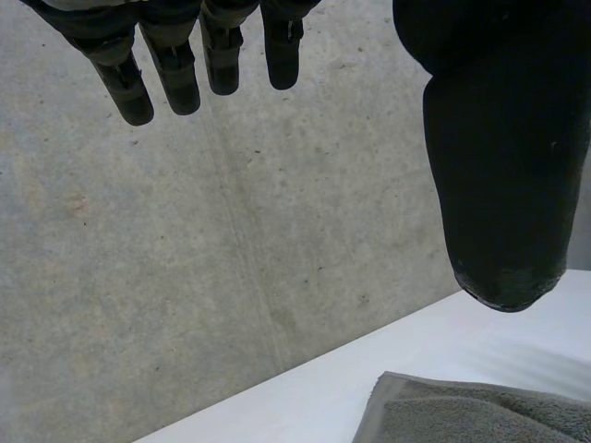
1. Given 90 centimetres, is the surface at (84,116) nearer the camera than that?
Yes.
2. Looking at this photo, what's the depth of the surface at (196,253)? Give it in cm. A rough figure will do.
66
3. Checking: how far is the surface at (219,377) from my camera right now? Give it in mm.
664
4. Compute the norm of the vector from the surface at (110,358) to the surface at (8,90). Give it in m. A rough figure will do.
0.46
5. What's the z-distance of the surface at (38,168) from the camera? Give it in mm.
576
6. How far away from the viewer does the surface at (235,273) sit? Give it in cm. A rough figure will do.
68
